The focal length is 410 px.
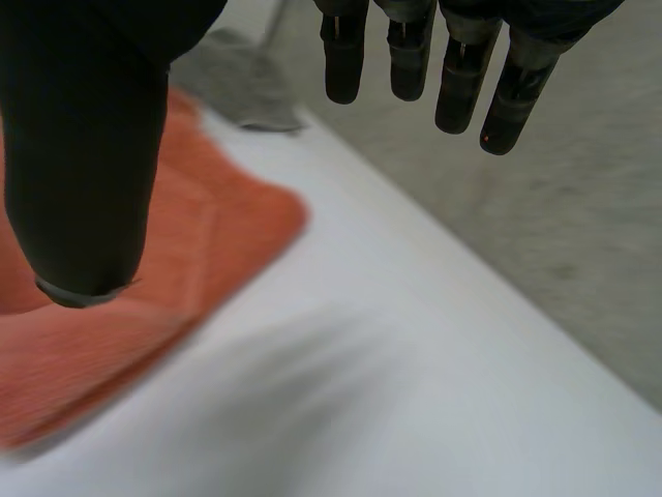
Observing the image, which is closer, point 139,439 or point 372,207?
point 139,439

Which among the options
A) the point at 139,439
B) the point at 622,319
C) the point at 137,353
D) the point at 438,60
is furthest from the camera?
the point at 438,60

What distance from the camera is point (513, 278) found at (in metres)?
0.662

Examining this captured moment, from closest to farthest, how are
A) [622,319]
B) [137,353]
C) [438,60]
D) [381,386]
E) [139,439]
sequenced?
[139,439] → [137,353] → [381,386] → [622,319] → [438,60]

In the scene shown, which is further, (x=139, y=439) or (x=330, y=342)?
(x=330, y=342)

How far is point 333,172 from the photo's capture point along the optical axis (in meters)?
0.666

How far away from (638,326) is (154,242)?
63.4 cm

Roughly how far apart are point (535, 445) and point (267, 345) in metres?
0.266

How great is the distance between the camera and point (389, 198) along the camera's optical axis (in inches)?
27.68

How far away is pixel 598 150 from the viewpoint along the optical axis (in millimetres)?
570

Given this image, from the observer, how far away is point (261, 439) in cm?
24.8

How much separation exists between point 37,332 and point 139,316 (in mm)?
56

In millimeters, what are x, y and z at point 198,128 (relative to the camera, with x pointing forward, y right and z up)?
(520, -165, 149)

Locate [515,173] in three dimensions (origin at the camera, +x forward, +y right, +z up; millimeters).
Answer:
(643, 298, 114)

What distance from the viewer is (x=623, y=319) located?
577 millimetres

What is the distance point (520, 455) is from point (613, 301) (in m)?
0.351

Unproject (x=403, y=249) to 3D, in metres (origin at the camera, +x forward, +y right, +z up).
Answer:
(0.561, 0.105, -0.005)

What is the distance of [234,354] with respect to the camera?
0.940 feet

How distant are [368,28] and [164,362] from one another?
73.0 cm

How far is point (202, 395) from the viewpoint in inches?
9.91

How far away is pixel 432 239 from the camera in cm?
65.0

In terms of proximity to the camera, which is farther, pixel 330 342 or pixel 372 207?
pixel 372 207

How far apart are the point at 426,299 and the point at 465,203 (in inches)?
11.16
